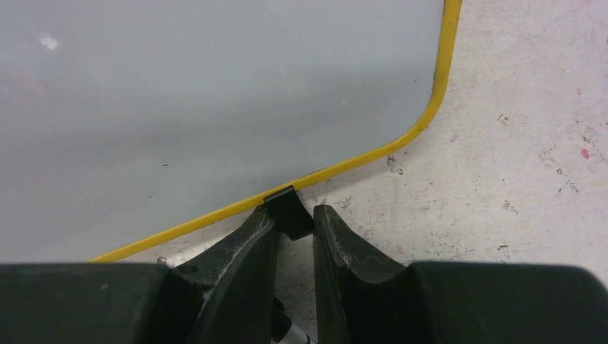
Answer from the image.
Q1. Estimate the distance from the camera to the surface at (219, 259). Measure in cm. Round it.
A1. In this image, the depth of the surface at (219, 259) is roughly 8 cm.

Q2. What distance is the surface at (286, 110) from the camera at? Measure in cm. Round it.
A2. The camera depth at the surface at (286, 110) is 16 cm.

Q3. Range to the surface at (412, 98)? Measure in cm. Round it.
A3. The distance between the lens and the surface at (412, 98) is 16 cm.

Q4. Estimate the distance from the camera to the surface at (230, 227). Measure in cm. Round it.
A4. The distance between the lens and the surface at (230, 227) is 15 cm.

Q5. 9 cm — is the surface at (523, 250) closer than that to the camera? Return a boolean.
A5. False

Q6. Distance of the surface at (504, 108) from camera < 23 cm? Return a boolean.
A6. True

